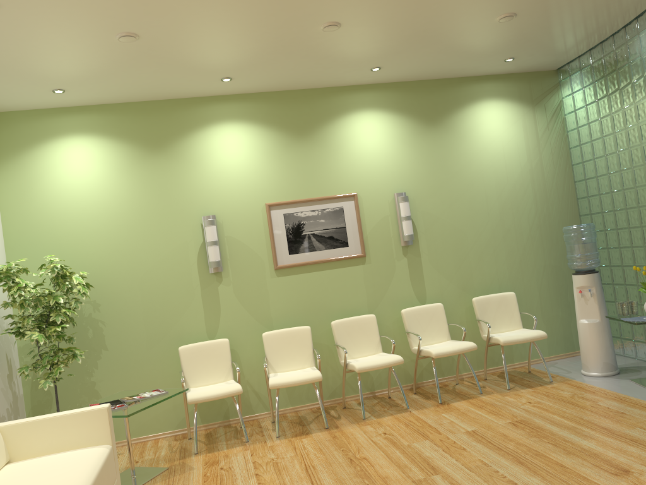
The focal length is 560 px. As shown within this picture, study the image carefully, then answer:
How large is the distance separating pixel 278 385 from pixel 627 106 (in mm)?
4348

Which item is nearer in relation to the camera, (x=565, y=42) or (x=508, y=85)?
(x=565, y=42)

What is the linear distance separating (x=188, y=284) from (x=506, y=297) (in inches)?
134

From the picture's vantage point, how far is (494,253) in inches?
250

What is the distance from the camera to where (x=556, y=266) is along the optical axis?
649 centimetres

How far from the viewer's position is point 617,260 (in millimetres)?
6048

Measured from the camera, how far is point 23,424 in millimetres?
3718

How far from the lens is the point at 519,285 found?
251 inches

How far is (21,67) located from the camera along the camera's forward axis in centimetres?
441

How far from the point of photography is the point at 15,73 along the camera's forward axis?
4.50 metres

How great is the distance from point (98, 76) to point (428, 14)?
282cm

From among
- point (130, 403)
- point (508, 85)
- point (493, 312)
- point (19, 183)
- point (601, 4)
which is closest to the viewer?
point (130, 403)

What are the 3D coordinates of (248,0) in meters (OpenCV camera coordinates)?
(-0.51, -1.65, 3.82)

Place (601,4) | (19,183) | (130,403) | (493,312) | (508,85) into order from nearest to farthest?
(130,403) < (601,4) < (19,183) < (493,312) < (508,85)

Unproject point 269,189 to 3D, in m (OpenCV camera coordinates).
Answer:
(-0.56, -0.55, 5.86)

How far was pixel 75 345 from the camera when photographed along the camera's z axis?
5.40 meters

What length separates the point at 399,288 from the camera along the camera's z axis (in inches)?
240

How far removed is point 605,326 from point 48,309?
5.18 meters

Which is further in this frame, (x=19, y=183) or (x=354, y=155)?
(x=354, y=155)

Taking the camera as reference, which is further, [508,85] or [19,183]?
[508,85]

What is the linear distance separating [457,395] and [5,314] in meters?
4.34

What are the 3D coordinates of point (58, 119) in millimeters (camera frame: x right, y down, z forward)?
(-2587, -1205, 5468)

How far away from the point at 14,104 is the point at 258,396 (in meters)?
3.66
